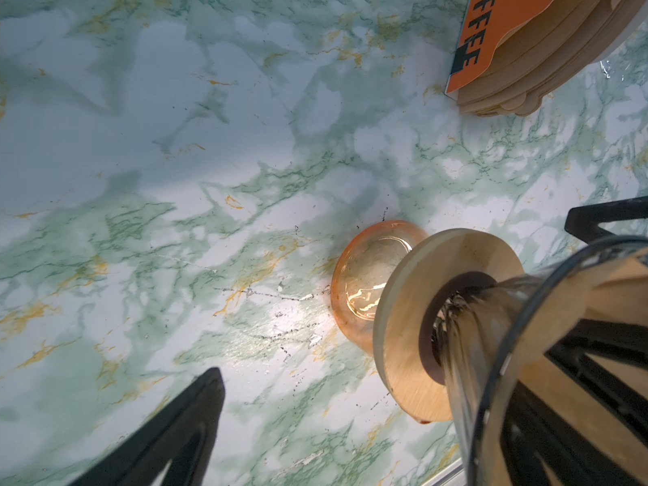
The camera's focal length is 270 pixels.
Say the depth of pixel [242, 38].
about 176 mm
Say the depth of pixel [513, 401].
about 77 mm
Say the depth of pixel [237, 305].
about 210 mm
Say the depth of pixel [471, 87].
about 212 mm
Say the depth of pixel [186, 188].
about 187 mm
